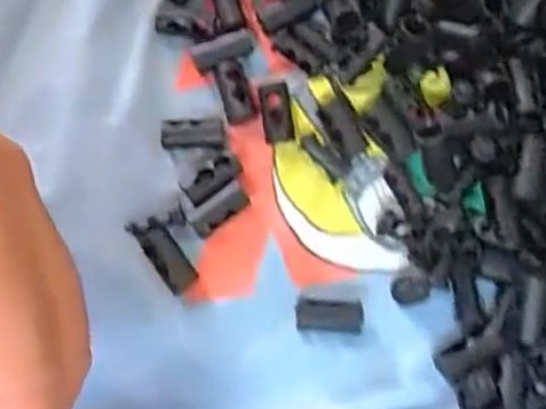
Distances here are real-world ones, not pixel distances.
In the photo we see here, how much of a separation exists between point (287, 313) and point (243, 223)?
2.8 centimetres

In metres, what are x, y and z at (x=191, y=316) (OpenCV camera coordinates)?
(-0.023, 0.031, 0.196)

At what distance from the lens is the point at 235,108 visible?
0.198 meters

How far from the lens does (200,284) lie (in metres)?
0.198

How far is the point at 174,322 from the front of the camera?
19.5 centimetres

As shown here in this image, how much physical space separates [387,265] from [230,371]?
5.3 cm

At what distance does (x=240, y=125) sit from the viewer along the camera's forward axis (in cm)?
20.3

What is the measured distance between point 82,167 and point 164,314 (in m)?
0.048

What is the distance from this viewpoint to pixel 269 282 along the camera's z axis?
0.651ft

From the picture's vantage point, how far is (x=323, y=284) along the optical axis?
0.200m

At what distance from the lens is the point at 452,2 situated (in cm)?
19.3

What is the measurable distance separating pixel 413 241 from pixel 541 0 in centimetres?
7.5

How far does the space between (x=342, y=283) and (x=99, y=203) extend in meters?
0.074

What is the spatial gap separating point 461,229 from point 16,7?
0.145 metres

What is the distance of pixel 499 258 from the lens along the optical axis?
19.8 cm

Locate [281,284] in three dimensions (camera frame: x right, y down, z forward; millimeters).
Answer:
(2, 22, 198)

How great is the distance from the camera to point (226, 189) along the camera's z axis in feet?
0.643

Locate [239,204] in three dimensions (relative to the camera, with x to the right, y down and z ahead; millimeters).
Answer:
(-10, 0, 197)
